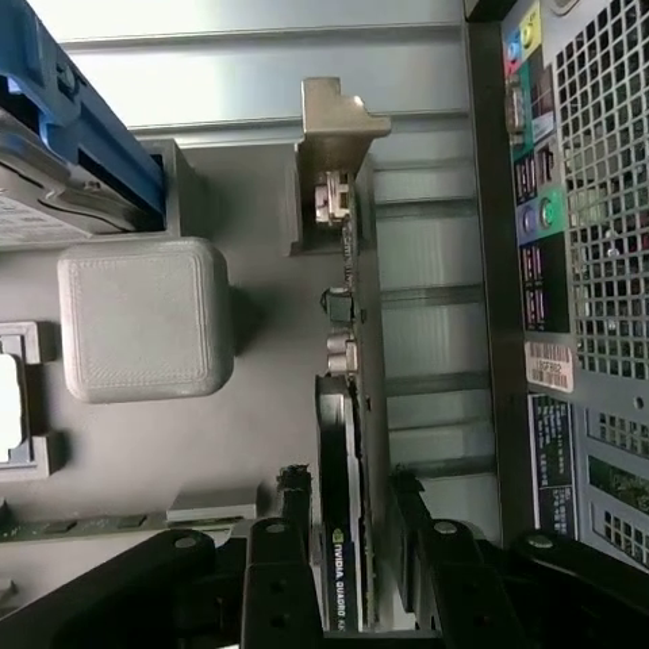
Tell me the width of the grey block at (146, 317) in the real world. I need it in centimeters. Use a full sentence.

The width across the grey block at (146, 317) works out to 2.9 cm.

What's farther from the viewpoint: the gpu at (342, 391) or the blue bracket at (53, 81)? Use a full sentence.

Of the gpu at (342, 391) and the blue bracket at (53, 81), the one sitting further away is the gpu.

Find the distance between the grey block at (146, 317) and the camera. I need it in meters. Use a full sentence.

The camera sees the grey block at (146, 317) at a depth of 0.093 m.

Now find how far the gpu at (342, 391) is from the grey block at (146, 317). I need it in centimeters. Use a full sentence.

Measured point to point, the grey block at (146, 317) and the gpu at (342, 391) are 8.2 cm apart.

